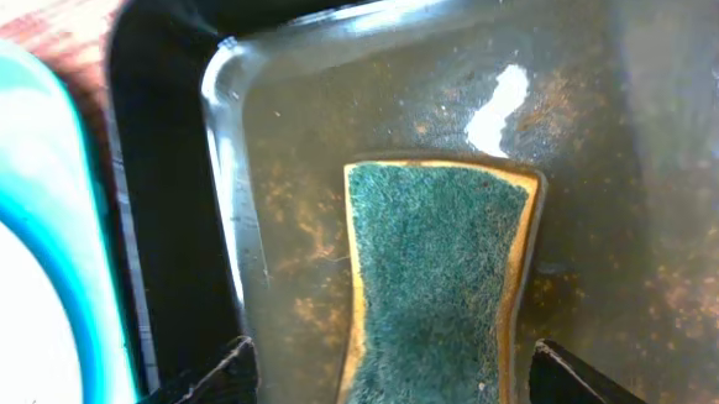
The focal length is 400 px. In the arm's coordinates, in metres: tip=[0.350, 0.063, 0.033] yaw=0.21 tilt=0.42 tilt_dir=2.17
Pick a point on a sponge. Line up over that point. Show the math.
Sponge: pixel (439, 271)
Where the gripper would land: (401, 336)
Gap right in the image ≈ 0.010 m
Gap up in the image ≈ 0.018 m
Image right, in the arm's axes = (cos(yaw), sin(yaw)) = (cos(0.21), sin(0.21)) = (0.978, 0.208)
Image up, in the arm's axes = (-sin(yaw), cos(yaw)) = (-0.208, 0.978)
Move = gap right · image right + gap up · image up = 0.010 · (0.978, 0.208) + 0.018 · (-0.208, 0.978) = (0.006, 0.020) m
New position = tip + move = (0.350, 0.063) + (0.006, 0.020) = (0.356, 0.083) m
Distance to move = √(0.006² + 0.020²) = 0.021 m
Lined up to begin with (within 0.02 m)? 0.021 ≥ 0.02, so no
